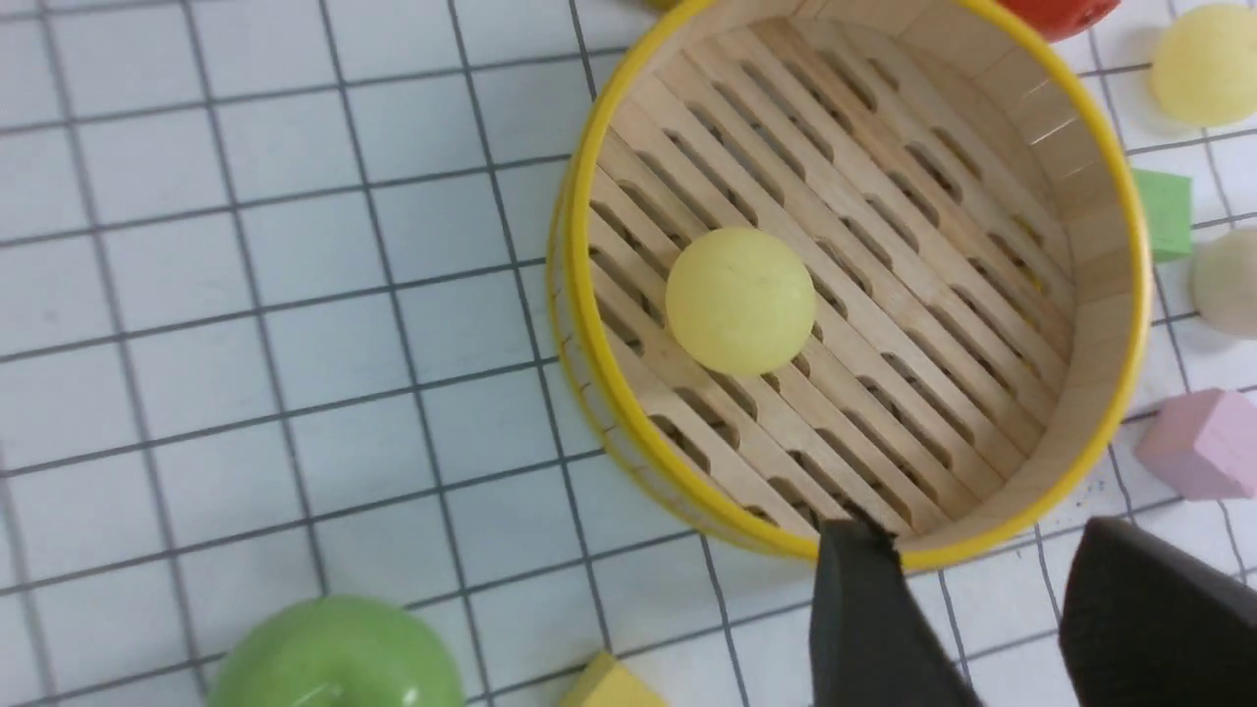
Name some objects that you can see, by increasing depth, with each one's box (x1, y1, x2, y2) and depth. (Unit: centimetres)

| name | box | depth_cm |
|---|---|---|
| green ball | [208, 595, 465, 707] | 26.3 |
| yellow ball | [665, 228, 816, 376] | 29.9 |
| round wooden steamer basket | [548, 0, 1150, 568] | 36.4 |
| pink block | [1135, 389, 1257, 500] | 36.7 |
| green block | [1133, 169, 1192, 263] | 38.6 |
| yellow ball | [1151, 4, 1257, 127] | 39.1 |

